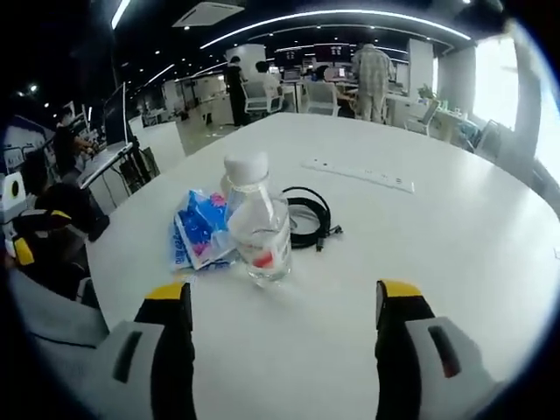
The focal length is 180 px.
How much farther into the scene does the spot at pixel (438, 184) lie than the spot at pixel (234, 225)?
[A] 298 mm
[B] 129 mm
[C] 196 mm
=> [C]
Is the spot at pixel (336, 138) at a shallower depth than the spot at pixel (225, 120)?
[A] Yes
[B] No
=> [A]
How much distance separates the camera from the spot at pixel (353, 171)?
[A] 888 mm
[B] 414 mm
=> [B]
How far off is the spot at pixel (395, 290) from the spot at pixel (234, 225)?
[A] 43 mm
[B] 24 mm
[C] 133 mm
[D] 76 mm
=> [C]
